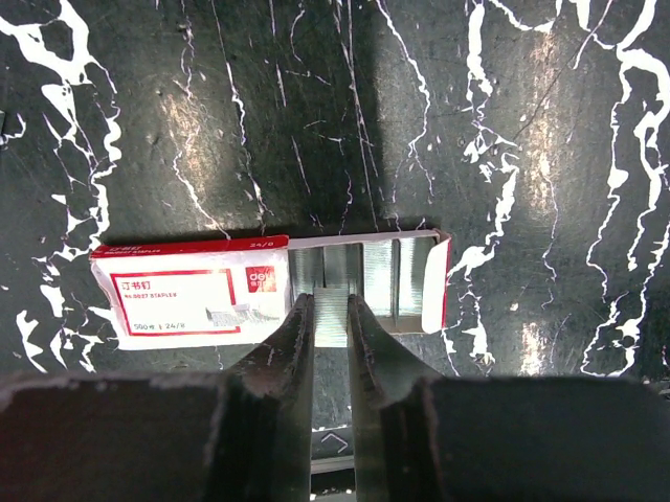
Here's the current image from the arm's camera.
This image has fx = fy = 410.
Comparing the staple strip seen at <332, 322> and point <408, 38>, the more distant object is the staple strip seen at <332, 322>.
From the viewpoint of this photo, the open staple box seen at <188, 298> is 14.6 centimeters away.
The camera depth at point <96, 284> is 15.5 centimeters.
